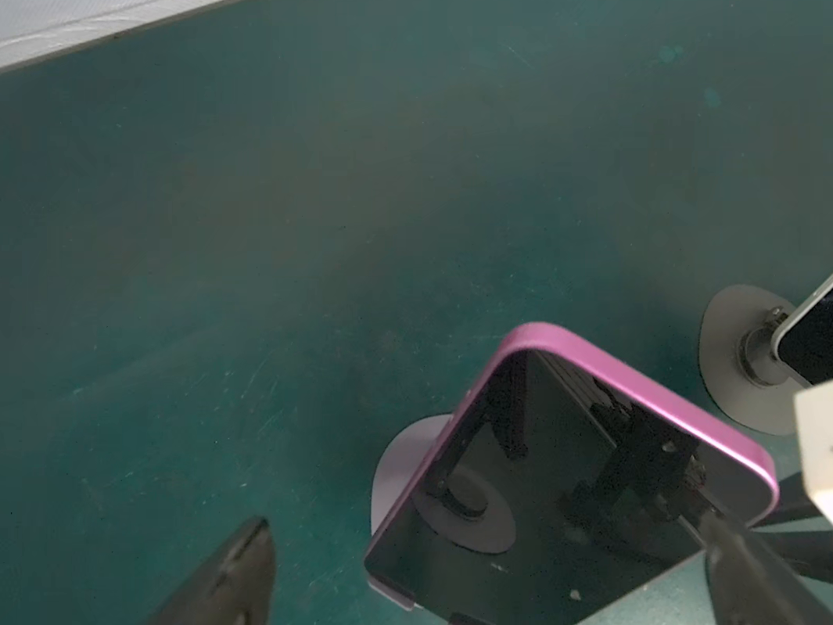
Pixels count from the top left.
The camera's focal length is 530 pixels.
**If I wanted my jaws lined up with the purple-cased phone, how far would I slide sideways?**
0.8 inches to the right

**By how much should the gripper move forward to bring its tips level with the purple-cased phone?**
1.2 inches

